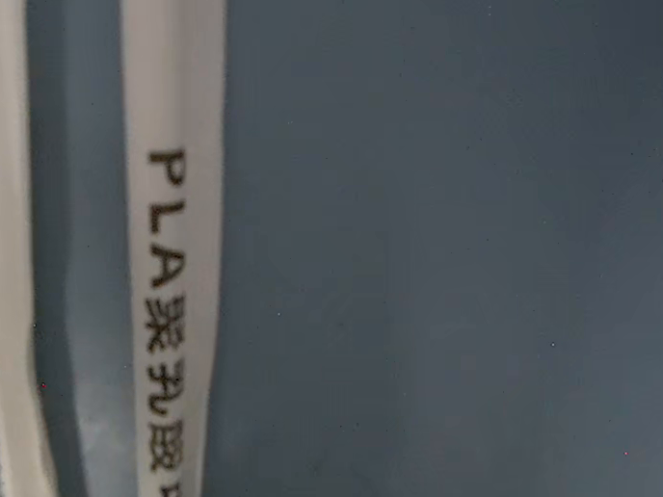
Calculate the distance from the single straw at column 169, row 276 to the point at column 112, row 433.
About 23 mm

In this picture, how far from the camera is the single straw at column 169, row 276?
About 75 mm

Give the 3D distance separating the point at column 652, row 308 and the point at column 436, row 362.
About 23 mm

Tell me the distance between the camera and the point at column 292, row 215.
About 76 mm

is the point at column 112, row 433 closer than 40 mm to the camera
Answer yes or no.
No

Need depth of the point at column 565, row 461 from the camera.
About 89 mm

